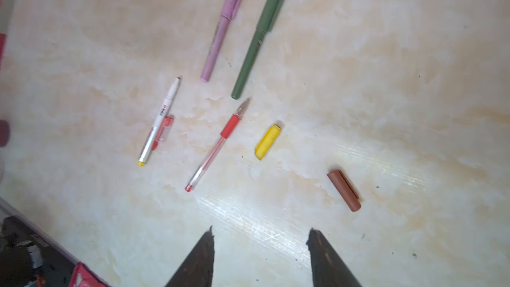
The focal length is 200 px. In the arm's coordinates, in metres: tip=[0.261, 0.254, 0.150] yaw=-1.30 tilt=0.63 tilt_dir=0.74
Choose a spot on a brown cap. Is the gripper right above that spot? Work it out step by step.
Brown cap: at (344, 188)
Where the gripper would land: (296, 187)
Gap right in the image ≈ 0.050 m
Gap up in the image ≈ 0.004 m
Image right, in the arm's axes = (cos(yaw), sin(yaw)) = (cos(-1.30), sin(-1.30)) = (0.267, -0.964)
Image up, in the arm's axes = (-sin(yaw), cos(yaw)) = (0.964, 0.267)
Move = gap right · image right + gap up · image up = 0.050 · (0.267, -0.964) + 0.004 · (0.964, 0.267) = (0.017, -0.047) m
New position = tip + move = (0.261, 0.254) + (0.017, -0.047) = (0.278, 0.207) m
Length of the move = √(0.017² + (-0.047)²) = 0.050 m
Lined up (within 0.02 m)? 0.050 ≥ 0.02, so no
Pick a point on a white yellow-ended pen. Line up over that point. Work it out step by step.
White yellow-ended pen: at (144, 156)
Where the gripper would land: (296, 187)
Gap right in the image ≈ -0.212 m
Gap up in the image ≈ 0.031 m
Image right, in the arm's axes = (cos(yaw), sin(yaw)) = (cos(-1.30), sin(-1.30)) = (0.267, -0.964)
Image up, in the arm's axes = (-sin(yaw), cos(yaw)) = (0.964, 0.267)
Move = gap right · image right + gap up · image up = -0.212 · (0.267, -0.964) + 0.031 · (0.964, 0.267) = (-0.027, 0.213) m
New position = tip + move = (0.261, 0.254) + (-0.027, 0.213) = (0.234, 0.467) m
Length of the move = √((-0.027)² + 0.213²) = 0.215 m
Lined up already (within 0.02 m)? 0.215 ≥ 0.02, so no
